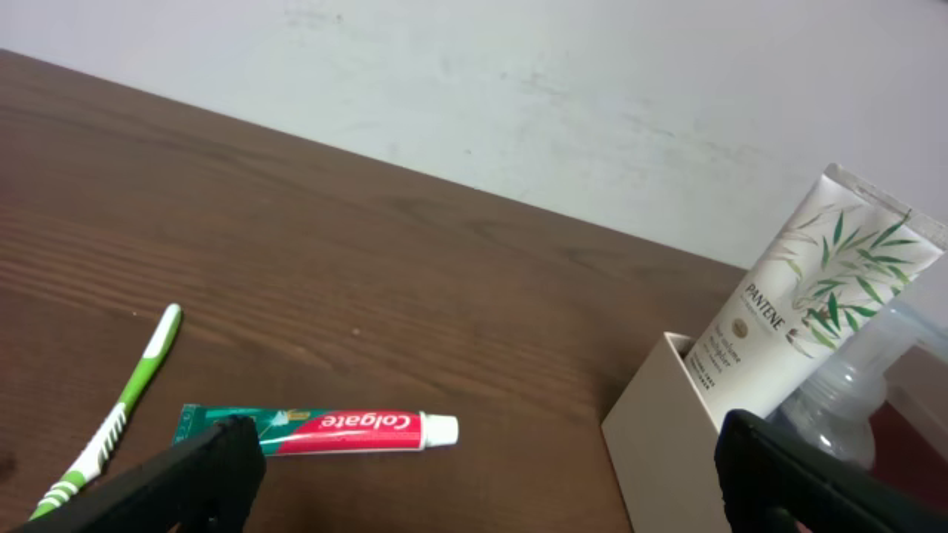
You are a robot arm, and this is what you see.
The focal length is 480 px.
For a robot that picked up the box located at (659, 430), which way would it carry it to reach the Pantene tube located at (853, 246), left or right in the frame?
right
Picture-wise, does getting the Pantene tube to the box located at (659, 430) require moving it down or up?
down
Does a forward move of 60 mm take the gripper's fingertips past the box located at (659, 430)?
no
